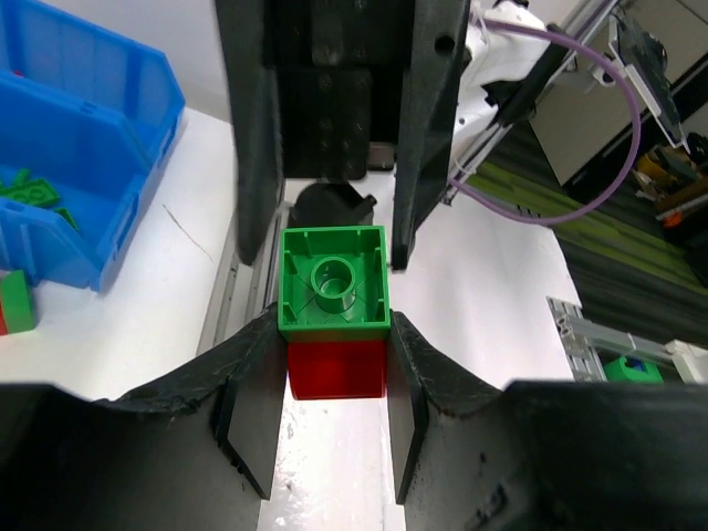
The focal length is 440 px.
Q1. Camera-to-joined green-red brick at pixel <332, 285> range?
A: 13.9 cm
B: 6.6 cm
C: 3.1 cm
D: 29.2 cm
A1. A

